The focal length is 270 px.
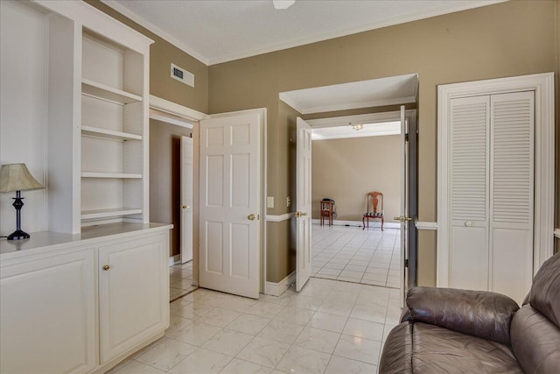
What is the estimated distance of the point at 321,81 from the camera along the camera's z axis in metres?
3.03

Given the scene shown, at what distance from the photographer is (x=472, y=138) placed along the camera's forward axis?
2.43m

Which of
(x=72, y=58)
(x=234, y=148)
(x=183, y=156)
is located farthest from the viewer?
(x=183, y=156)

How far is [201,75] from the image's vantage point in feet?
11.5

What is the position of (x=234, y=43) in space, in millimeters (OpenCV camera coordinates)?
(-513, -1632, 3111)

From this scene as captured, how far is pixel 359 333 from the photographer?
243 centimetres

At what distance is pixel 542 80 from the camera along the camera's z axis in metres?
2.21

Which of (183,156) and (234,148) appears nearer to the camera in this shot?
(234,148)

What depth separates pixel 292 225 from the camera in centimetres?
368

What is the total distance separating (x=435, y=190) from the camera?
2553 mm

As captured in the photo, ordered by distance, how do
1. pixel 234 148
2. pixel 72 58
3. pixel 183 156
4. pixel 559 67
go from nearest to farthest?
pixel 72 58 → pixel 559 67 → pixel 234 148 → pixel 183 156

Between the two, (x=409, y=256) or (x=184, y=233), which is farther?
(x=184, y=233)

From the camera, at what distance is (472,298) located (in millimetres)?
1574

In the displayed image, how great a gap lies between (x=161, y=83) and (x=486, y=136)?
316 cm

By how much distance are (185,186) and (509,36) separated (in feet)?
13.9

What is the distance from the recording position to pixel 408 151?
319cm

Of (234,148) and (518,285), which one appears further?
(234,148)

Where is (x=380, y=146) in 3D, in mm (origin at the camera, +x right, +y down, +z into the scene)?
(2988, -1200, 8156)

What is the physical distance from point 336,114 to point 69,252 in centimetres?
336

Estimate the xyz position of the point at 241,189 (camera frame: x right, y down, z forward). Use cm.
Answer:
(-46, 3, 321)

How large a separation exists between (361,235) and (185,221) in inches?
179

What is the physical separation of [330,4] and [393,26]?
2.32ft

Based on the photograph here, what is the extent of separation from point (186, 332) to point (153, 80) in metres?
2.45
